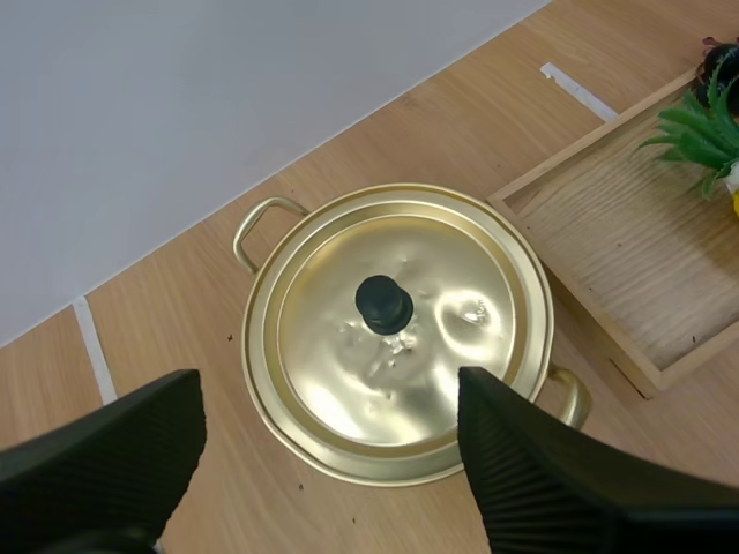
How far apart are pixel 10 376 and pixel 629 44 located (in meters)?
0.588

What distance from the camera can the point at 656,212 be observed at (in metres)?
0.302

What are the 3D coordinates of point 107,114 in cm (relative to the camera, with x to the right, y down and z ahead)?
(-17.1, -9.9, 28.5)

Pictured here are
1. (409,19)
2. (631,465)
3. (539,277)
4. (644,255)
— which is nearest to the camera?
(631,465)

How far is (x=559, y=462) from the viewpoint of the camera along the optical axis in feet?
0.215

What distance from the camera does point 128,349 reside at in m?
0.358

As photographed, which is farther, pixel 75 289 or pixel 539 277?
pixel 75 289

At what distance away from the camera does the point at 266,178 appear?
1.307 ft

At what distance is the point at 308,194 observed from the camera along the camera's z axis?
0.383m

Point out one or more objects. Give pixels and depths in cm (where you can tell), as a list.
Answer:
- looped handle [256,225]
- lid [450,312]: 23.7 cm
- black knob [383,302]: 22.0 cm

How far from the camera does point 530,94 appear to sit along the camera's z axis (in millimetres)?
376

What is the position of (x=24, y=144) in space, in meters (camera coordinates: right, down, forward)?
(-0.214, -0.077, 0.273)

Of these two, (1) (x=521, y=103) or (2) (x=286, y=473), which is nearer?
(2) (x=286, y=473)

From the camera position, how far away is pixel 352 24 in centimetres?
32.8

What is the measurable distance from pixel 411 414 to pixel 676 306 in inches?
7.18

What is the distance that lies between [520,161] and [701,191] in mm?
123

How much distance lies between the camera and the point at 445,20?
36.9 centimetres

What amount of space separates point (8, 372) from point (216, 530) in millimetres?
237
